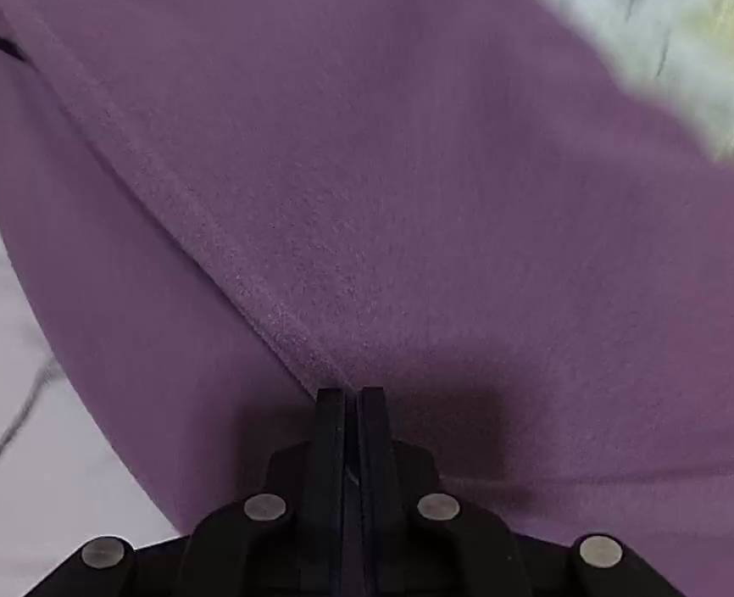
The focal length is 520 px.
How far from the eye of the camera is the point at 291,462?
96mm

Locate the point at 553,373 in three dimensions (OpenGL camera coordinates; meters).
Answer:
(0.057, -0.024, -0.152)

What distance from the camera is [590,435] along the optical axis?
0.15 m

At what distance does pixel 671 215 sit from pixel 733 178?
0.05 metres

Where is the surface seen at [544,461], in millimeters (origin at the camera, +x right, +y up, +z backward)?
(54, -50, -147)

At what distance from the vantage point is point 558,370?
0.15 m

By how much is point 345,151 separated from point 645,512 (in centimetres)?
15.9

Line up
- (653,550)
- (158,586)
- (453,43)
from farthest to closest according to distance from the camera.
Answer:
(453,43) → (653,550) → (158,586)

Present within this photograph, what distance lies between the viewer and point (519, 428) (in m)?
0.15

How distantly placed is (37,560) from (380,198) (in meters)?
0.23

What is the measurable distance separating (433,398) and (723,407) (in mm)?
107

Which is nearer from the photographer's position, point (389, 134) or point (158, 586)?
point (158, 586)

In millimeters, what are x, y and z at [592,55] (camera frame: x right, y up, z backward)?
(98, 102, -190)

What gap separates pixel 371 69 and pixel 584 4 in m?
0.12

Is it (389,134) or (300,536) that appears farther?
(389,134)

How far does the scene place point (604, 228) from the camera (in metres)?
0.16

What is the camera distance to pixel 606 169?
0.555 feet

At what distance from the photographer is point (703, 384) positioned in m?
0.15

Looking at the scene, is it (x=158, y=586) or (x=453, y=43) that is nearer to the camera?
(x=158, y=586)

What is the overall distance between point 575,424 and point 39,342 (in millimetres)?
219

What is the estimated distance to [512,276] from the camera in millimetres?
159

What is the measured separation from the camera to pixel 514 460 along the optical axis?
146 millimetres

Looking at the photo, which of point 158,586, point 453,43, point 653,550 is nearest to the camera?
point 158,586
